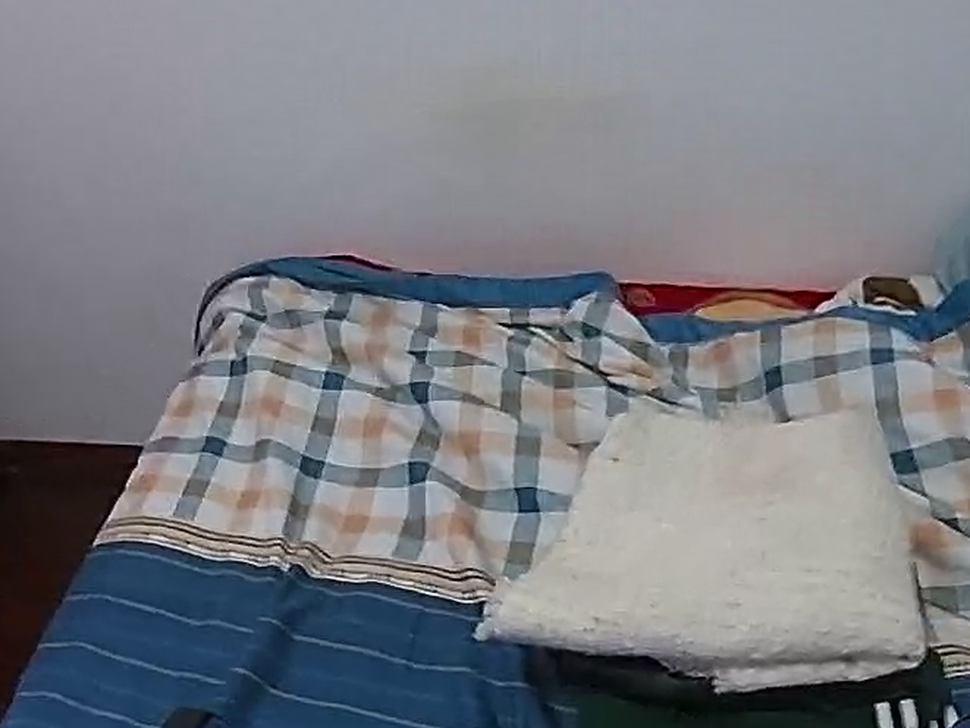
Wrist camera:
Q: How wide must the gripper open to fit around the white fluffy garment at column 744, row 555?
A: 26.7 cm
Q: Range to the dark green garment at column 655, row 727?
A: 66.8 cm
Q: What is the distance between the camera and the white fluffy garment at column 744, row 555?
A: 63.5 cm
